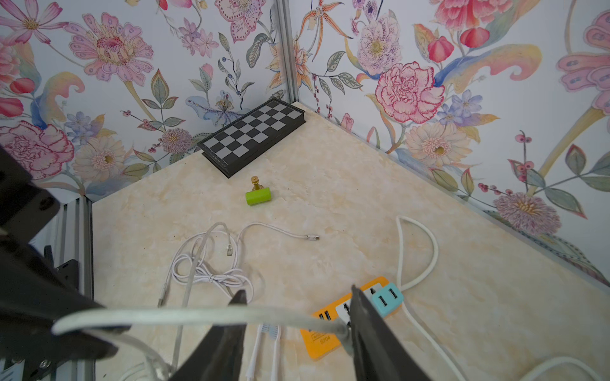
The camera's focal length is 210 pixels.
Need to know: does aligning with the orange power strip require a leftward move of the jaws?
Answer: nope
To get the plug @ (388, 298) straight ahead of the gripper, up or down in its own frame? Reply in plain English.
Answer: Shift down.
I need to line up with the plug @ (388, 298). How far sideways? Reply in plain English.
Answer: Roughly 123 mm right for the plug @ (388, 298).
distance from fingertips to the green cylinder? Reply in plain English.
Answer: Around 420 mm, I'd say.
